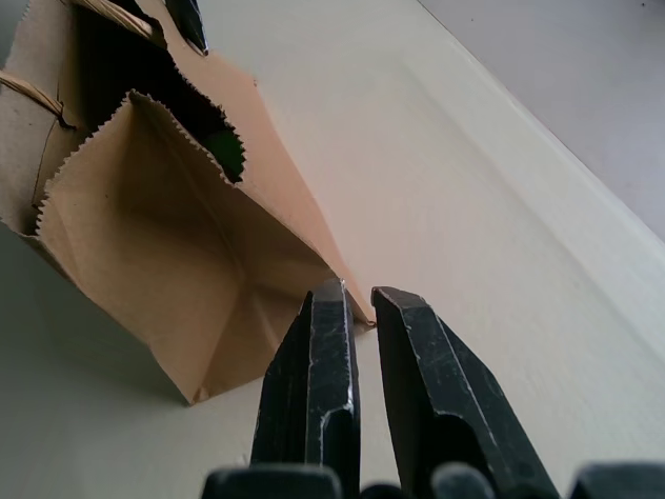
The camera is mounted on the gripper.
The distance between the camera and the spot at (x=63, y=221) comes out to 10 centimetres.
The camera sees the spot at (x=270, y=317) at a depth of 16 centimetres.
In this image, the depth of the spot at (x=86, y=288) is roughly 10 centimetres.
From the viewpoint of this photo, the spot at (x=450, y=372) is 7 centimetres away.
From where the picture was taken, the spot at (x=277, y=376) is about 7 centimetres away.
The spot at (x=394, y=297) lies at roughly 9 centimetres from the camera.
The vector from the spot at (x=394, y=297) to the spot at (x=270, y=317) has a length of 8 centimetres.
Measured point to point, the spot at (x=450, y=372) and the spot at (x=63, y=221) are 9 centimetres apart.
